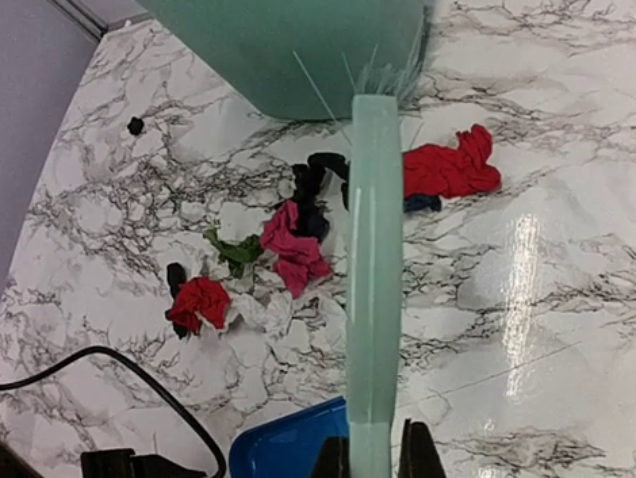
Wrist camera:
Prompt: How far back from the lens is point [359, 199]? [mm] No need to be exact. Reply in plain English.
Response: I'd estimate 83 millimetres.

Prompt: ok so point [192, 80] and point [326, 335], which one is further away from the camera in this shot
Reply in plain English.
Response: point [192, 80]

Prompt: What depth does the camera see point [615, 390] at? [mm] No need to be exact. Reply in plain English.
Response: That's 275 millimetres.

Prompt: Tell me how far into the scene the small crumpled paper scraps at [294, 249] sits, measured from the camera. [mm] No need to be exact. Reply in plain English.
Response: Roughly 383 millimetres.

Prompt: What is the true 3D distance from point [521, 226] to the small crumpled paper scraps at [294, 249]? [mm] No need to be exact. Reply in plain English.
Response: Around 185 millimetres, point to point.

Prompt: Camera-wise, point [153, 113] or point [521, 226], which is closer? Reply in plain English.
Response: Looks like point [521, 226].

